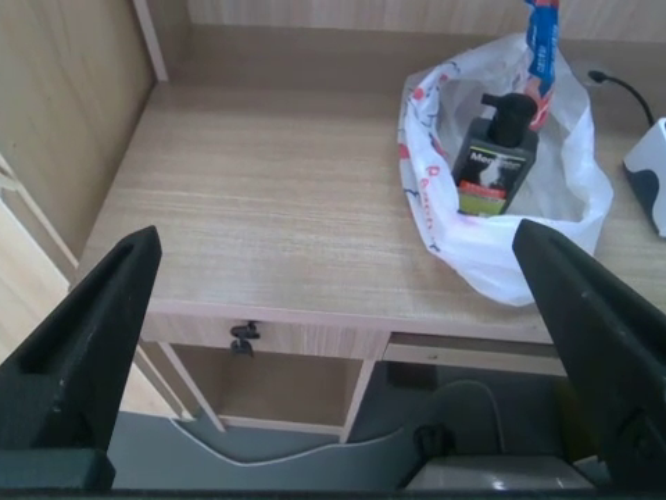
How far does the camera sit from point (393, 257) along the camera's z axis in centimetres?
46.3

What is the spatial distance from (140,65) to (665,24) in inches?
28.34

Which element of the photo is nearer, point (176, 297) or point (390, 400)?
point (176, 297)

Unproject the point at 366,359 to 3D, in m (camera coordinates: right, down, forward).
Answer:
(0.040, 0.131, 0.555)

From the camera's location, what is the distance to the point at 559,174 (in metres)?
0.528

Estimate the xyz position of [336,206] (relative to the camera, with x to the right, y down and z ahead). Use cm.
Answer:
(0.3, -4.6, 49.6)

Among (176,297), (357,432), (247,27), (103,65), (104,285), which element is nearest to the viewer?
(104,285)

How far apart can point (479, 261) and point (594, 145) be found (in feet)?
0.798

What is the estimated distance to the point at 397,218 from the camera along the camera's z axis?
0.492 metres

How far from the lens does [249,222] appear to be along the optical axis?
47.4 centimetres

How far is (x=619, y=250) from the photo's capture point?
0.492 m

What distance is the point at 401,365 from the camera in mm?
1134

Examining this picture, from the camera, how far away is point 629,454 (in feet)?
0.296

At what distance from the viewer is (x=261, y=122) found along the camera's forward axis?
0.564 metres

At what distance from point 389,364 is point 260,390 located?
33.9cm

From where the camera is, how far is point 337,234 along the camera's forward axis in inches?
18.65

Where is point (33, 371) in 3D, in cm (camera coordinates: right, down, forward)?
(-5.5, 2.2, 7.9)

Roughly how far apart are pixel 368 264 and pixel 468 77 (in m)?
0.276

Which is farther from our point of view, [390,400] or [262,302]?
[390,400]

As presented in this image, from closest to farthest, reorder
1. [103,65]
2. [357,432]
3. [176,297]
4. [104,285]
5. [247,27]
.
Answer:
1. [104,285]
2. [176,297]
3. [103,65]
4. [247,27]
5. [357,432]

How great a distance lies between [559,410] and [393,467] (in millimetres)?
408

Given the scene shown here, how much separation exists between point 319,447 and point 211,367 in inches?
13.56

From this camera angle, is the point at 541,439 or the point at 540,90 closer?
the point at 540,90
